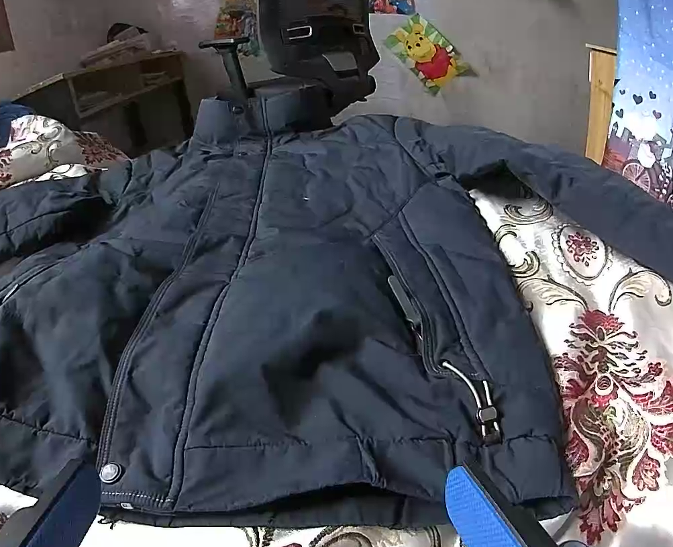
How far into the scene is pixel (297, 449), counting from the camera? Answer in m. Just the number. 0.195
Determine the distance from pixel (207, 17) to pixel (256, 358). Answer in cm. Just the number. 208.6
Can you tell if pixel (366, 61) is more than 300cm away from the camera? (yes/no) no
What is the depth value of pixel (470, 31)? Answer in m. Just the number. 1.772
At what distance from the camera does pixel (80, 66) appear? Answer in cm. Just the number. 145.0
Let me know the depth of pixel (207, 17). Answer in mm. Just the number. 1714
